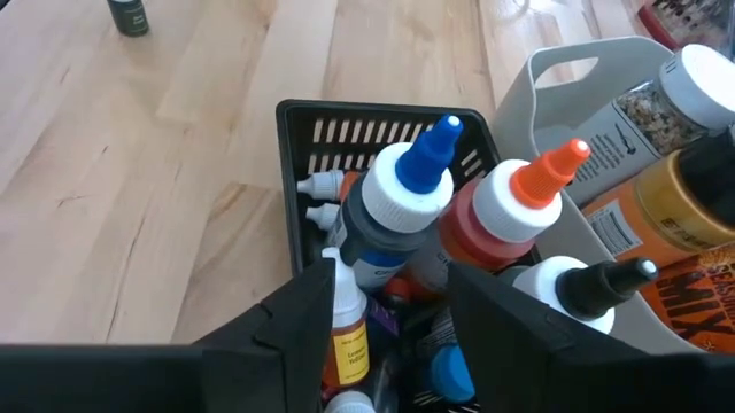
In image space, the end effector points at the white cap seen at (697, 73) after moving up.
The off-center distance of the small dark bottle seen at (136, 24) from the gripper centerline is 15 cm left.
From the hand's current position, the white cap seen at (697, 73) is to the right.
Along the tool axis, the small dark bottle seen at (136, 24) sits beyond the tool tip by 16 cm.
In end-effector coordinates, the vertical delta from the gripper's pointing axis to the small dark bottle seen at (136, 24) is 8 cm up.
